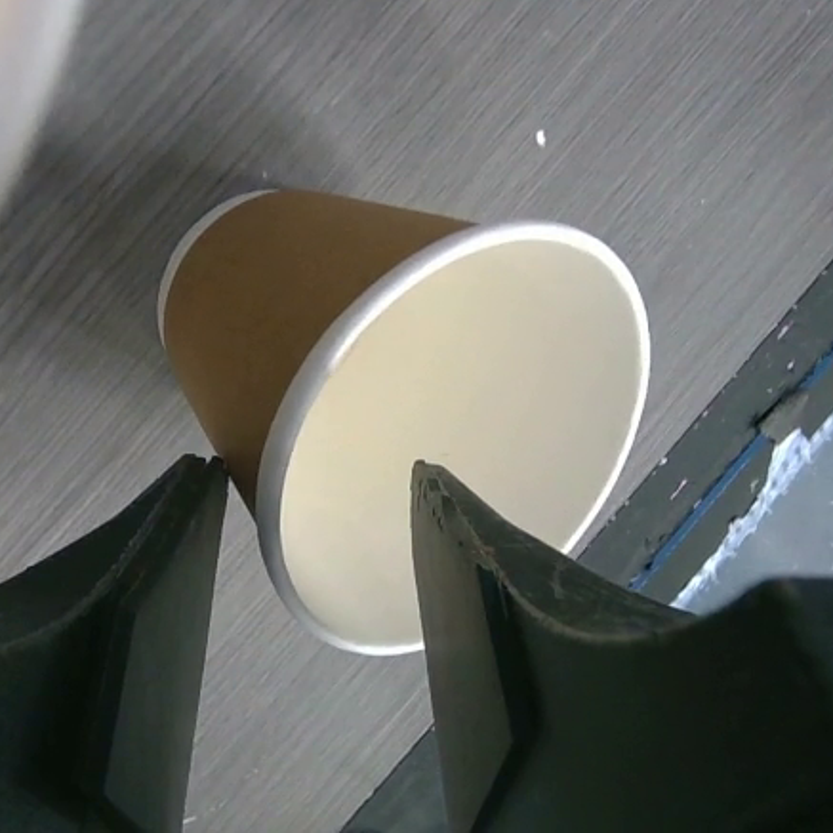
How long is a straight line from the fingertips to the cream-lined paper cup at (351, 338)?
From the fingertips, the distance to the cream-lined paper cup at (351, 338) comes to 45 millimetres.

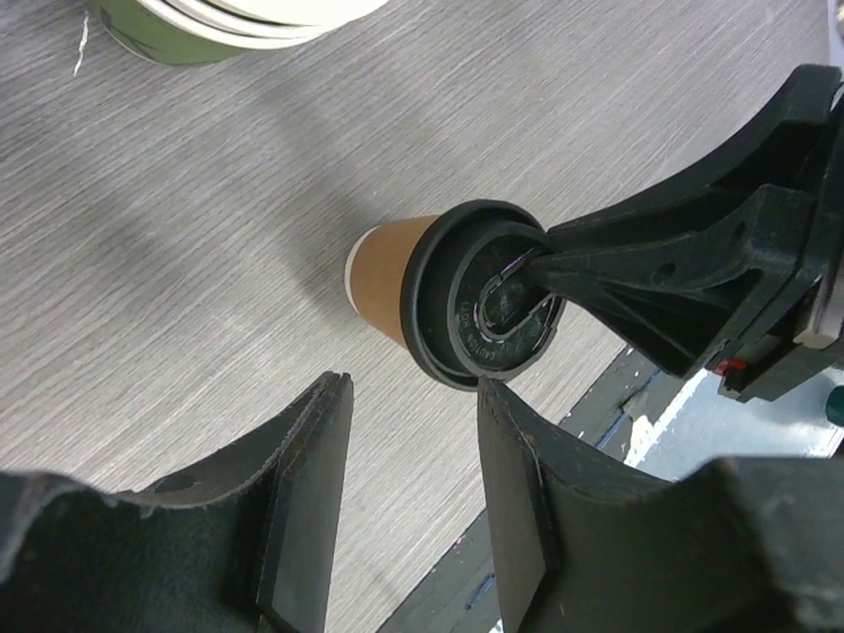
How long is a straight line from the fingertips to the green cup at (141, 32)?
From the fingertips, the distance to the green cup at (141, 32) comes to 146 millimetres.

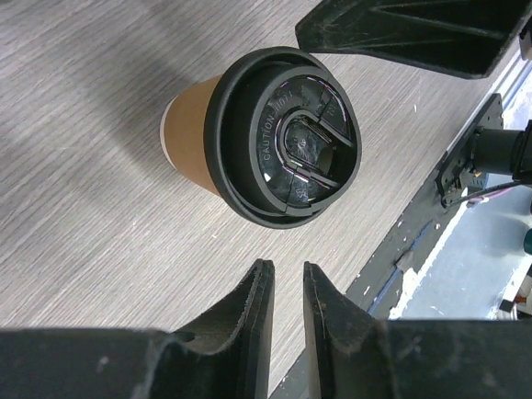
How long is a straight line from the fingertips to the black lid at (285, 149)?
From the fingertips, the distance to the black lid at (285, 149) comes to 55 millimetres.

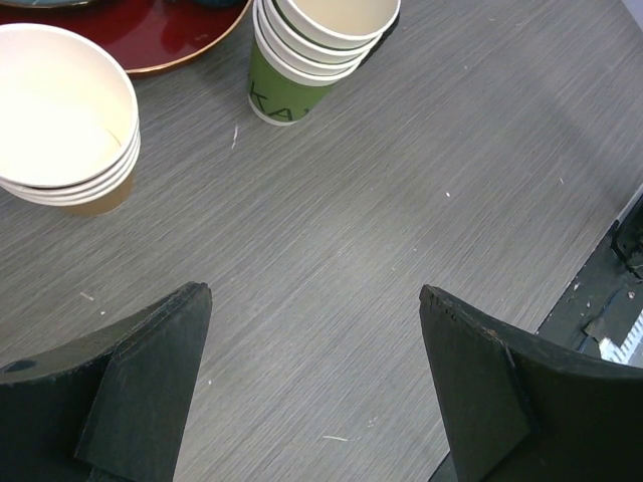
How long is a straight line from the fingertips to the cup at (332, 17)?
From the fingertips, the distance to the cup at (332, 17) comes to 200 millimetres.

